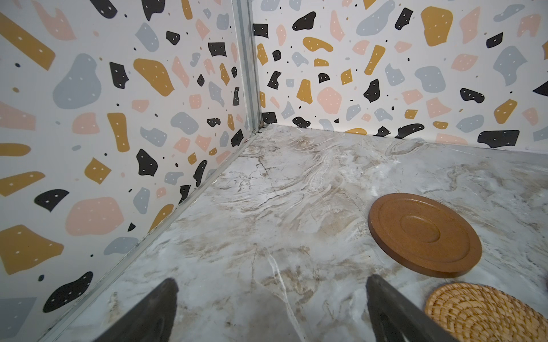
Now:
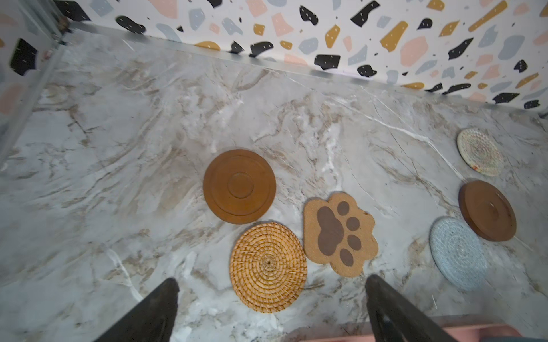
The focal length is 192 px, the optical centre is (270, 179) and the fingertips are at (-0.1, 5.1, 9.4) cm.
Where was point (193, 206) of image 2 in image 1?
[357, 238]
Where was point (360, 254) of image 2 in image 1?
out of view
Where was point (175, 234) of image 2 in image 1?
[338, 261]
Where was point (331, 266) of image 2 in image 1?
out of view
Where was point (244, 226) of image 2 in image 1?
[436, 281]
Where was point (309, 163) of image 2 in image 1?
[524, 226]
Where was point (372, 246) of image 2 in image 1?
out of view
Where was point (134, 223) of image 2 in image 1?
[295, 238]
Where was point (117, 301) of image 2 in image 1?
[270, 315]
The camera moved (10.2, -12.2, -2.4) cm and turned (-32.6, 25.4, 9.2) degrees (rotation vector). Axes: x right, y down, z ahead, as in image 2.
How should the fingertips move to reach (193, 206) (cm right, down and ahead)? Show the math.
Match in image 1: (357, 238)
Lens distortion: small
Corrected for the turn = (357, 238) rotated by (32.6, -25.4, -9.2) degrees = (264, 117)
Shift in y = 117 - 206 = -89 px
Pixels from centre = 117 - 179 = -62 px
Depth = (focal length * move down - pixels from centre * move ahead) / shift = (192 * (-12.2) - (-62) * (-2.4)) / (-89) = (-2342.4 - 148.8) / (-89) = -2491.2 / (-89) = 28.0 cm
Right of the camera ~ -11.2 cm
Down from the camera ~ 3.6 cm
From the fingertips = (right, down, depth) - fingertips = (-11.2, 3.6, 28.0) - (-0.1, 5.1, 9.4) = (-11.1, -1.5, 18.6) cm
Between the fingers? no
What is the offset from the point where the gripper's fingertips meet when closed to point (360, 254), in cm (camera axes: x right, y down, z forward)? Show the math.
Match in image 1: out of view, so can't triangulate
Depth by eye ~ 29.1 cm
Right of the camera ~ 13.6 cm
Down from the camera ~ 10.5 cm
From the fingertips = (right, down, depth) - fingertips = (13.6, 10.5, 29.1) - (-0.1, 5.1, 9.4) = (13.7, 5.4, 19.7) cm
Between the fingers? no
